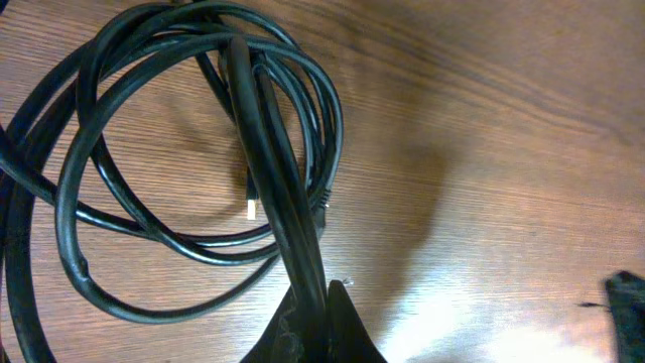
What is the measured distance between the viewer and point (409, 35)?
231 mm

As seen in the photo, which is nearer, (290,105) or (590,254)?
(290,105)

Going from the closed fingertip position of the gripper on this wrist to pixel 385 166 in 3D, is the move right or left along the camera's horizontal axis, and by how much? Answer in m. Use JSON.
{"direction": "right", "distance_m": 0.047}

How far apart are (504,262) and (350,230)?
18.2cm

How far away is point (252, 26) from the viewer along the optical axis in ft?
0.612

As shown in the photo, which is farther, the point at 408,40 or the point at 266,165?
the point at 408,40

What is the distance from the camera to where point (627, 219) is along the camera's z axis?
0.401 metres

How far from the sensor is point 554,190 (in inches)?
13.00

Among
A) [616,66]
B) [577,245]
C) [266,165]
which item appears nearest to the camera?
[266,165]

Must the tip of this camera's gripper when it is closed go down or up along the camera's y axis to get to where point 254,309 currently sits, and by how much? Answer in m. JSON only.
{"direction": "down", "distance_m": 0.052}

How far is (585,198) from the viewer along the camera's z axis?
0.355 m

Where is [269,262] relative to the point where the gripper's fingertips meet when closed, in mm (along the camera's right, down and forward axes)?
(-34, 18, 115)

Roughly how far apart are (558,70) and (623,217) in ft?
0.754

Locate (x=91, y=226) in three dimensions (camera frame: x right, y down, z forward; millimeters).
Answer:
(-124, 24, 174)

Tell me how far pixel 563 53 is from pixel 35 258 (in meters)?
0.424

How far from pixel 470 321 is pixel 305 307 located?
30.4cm

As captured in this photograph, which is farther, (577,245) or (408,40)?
(577,245)

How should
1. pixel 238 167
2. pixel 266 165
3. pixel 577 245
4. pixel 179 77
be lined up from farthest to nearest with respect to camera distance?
pixel 577 245
pixel 238 167
pixel 179 77
pixel 266 165

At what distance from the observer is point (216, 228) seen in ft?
0.658

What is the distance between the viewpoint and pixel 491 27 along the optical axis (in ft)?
0.852

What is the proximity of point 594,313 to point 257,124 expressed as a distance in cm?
52.7

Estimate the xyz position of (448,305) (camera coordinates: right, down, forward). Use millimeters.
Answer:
(115, 112, 298)

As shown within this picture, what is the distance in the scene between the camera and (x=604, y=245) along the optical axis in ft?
1.278

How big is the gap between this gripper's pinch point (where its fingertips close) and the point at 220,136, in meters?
0.129

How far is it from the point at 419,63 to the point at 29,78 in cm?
22.9

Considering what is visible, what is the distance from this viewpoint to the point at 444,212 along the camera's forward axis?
0.899 feet

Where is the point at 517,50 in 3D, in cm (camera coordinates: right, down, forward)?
(16.5, -11.2, 27.6)
